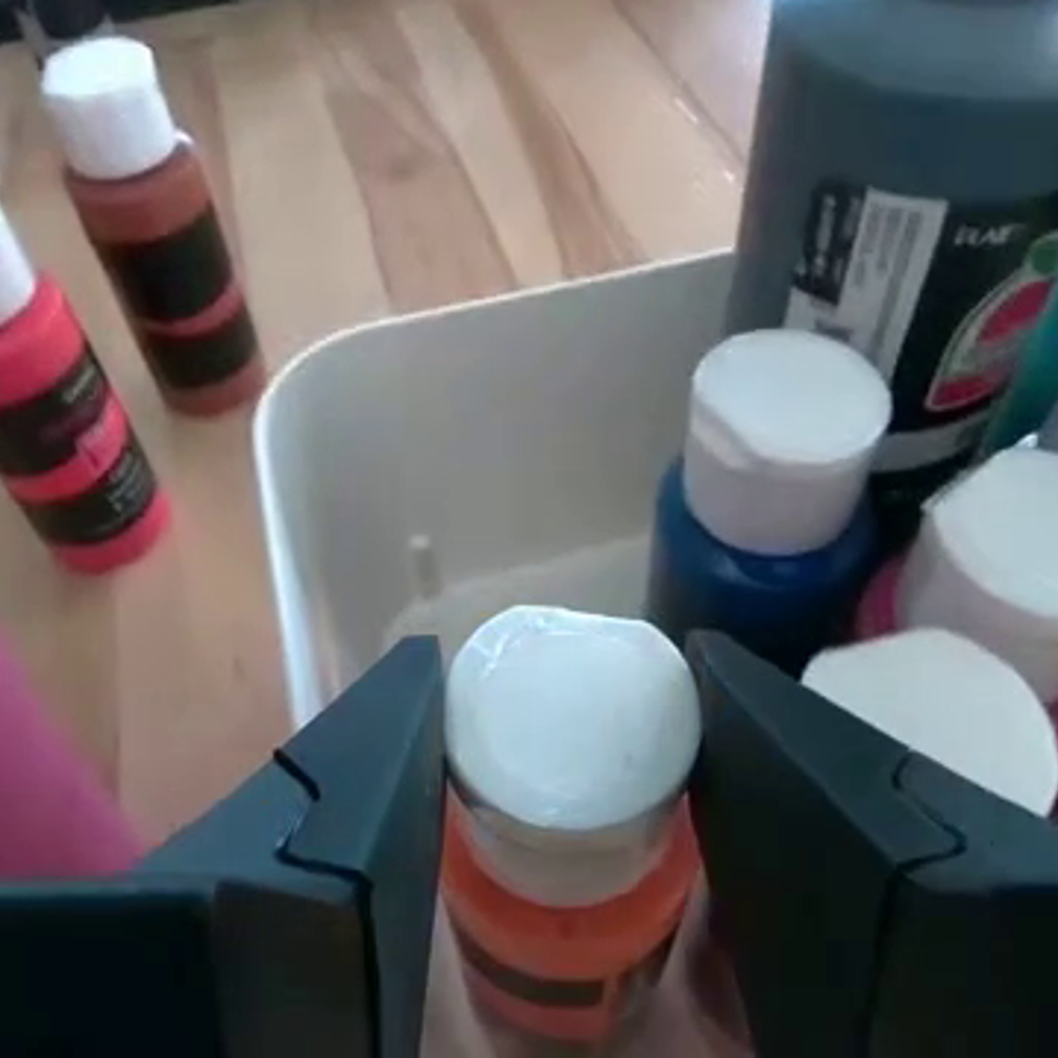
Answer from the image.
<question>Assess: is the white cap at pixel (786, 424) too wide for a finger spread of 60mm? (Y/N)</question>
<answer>N</answer>
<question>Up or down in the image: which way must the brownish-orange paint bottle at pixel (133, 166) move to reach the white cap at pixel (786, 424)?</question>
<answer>down</answer>
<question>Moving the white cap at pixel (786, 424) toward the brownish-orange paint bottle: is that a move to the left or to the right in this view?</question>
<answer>left</answer>
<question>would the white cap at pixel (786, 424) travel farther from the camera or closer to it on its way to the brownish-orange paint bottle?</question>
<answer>farther</answer>
